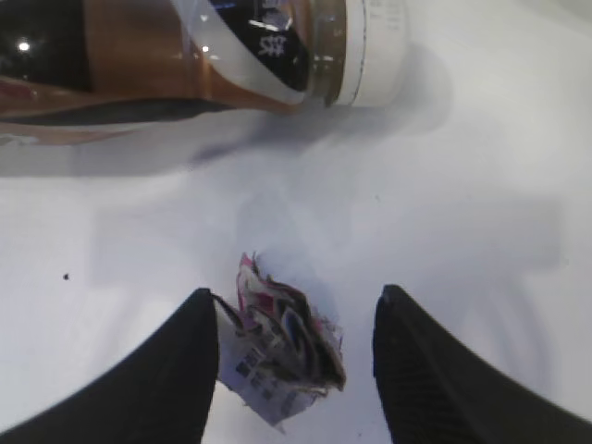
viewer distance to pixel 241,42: 11.4 cm.
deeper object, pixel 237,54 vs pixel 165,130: Pixel 165,130.
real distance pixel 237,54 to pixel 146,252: 7.3 cm.
